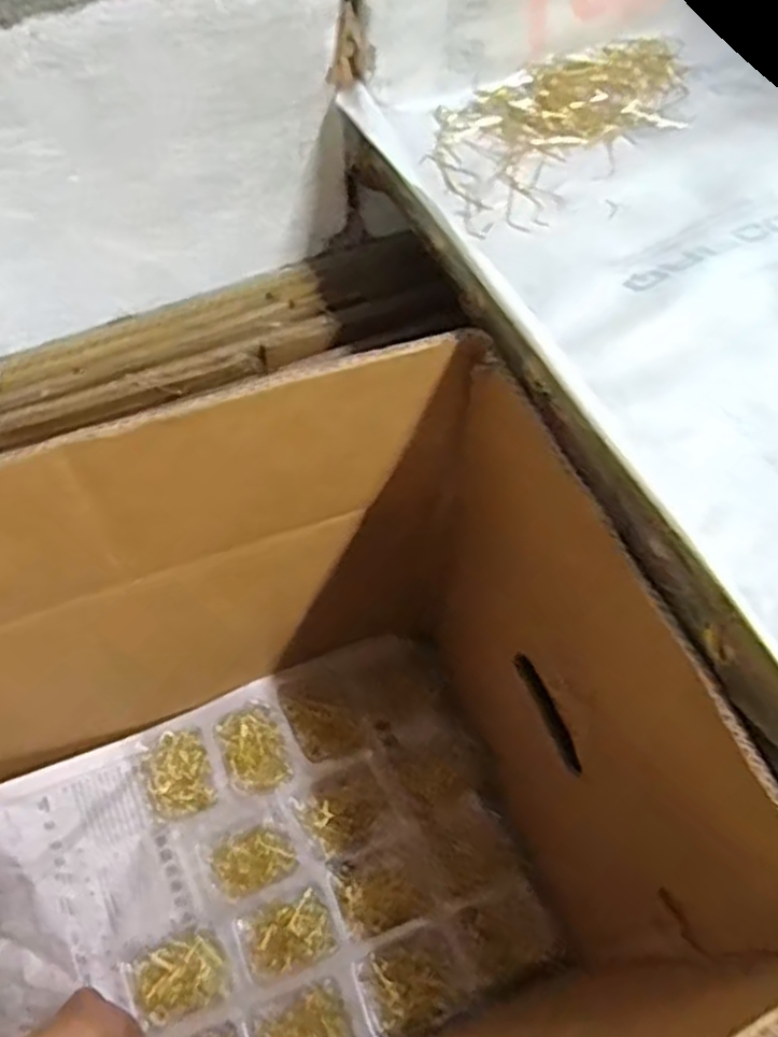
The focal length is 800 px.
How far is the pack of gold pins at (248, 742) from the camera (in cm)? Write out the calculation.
Edges: (244, 705), (270, 791)
True size ~ 7.9 cm
Apparent size = sqrt((270 - 244)**2 + (791 - 705)**2) = 90 px
Depth = focal length * true size / apparent size = 800 * 7.9 / 90 = 70.2 cm
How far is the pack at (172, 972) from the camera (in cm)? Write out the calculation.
Edges: (132, 997), (224, 955)
True size ~ 8.0 cm
Apparent size = sqrt((224 - 132)**2 + (997 - 955)**2) = 101 px
Depth = focal length * true size / apparent size = 800 * 8.0 / 101 = 63.4 cm
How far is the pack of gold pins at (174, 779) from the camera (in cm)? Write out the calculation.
Edges: (166, 731), (187, 816)
True size ~ 7.7 cm
Apparent size = sqrt((187 - 166)**2 + (816 - 731)**2) = 88 px
Depth = focal length * true size / apparent size = 800 * 7.7 / 88 = 70.0 cm
